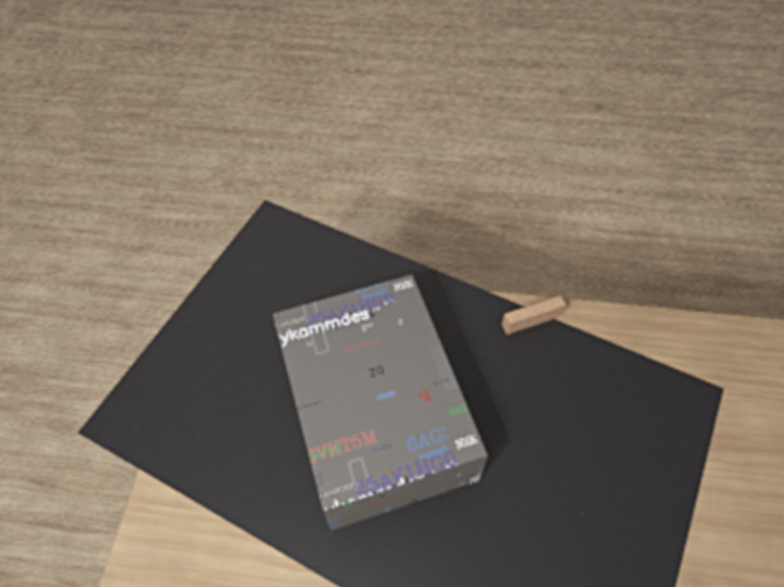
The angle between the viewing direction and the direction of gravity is 32 degrees.
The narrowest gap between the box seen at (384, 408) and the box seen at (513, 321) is 8.4 cm.
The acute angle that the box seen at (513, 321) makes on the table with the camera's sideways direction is 20 degrees.
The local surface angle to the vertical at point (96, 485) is 90 degrees.
